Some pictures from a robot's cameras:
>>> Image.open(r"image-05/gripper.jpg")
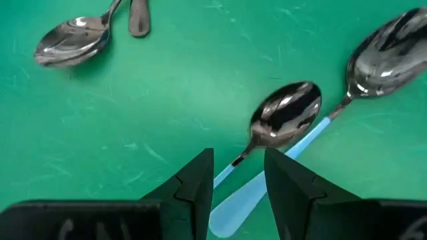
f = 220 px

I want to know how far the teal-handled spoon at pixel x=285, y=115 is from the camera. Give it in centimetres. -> 14.9 cm
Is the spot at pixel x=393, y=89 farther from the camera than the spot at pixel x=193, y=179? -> yes
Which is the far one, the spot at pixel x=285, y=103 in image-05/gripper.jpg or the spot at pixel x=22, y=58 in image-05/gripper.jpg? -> the spot at pixel x=22, y=58 in image-05/gripper.jpg
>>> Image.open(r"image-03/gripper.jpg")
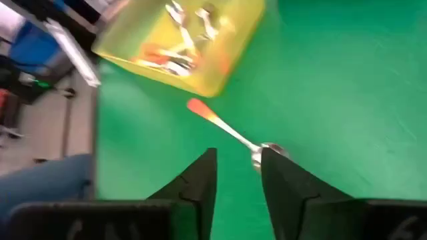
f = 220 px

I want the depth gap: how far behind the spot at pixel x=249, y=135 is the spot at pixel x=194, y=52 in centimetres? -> 9.1 cm
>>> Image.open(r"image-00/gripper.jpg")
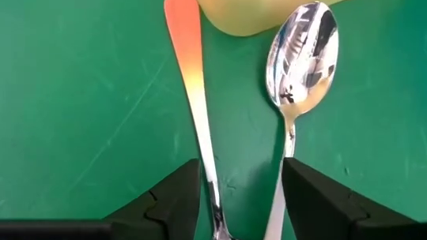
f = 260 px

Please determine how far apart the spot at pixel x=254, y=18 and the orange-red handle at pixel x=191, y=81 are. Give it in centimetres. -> 4.5 cm
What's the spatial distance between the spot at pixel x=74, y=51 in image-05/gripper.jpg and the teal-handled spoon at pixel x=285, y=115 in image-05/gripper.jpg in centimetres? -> 15.9 cm
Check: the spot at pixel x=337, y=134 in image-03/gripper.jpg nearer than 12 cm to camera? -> no
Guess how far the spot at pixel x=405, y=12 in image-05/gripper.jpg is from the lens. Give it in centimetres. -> 14.6 cm
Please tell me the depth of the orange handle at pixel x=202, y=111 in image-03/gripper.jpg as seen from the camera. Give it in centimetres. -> 30.1 cm
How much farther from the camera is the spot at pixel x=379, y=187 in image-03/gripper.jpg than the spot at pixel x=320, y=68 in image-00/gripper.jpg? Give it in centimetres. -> 6.0 cm
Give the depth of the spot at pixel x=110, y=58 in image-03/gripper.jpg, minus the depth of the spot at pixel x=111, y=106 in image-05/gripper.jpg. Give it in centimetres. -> 20.5 cm
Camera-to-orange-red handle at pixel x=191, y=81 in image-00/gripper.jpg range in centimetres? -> 12.5 cm
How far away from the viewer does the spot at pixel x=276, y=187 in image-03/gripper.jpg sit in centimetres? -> 8.0 cm
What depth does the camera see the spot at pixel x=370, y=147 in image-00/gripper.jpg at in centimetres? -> 12.7 cm
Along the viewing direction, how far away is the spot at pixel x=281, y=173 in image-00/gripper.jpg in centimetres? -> 11.8 cm
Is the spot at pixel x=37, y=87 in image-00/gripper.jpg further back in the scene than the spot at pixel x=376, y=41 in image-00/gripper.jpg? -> no
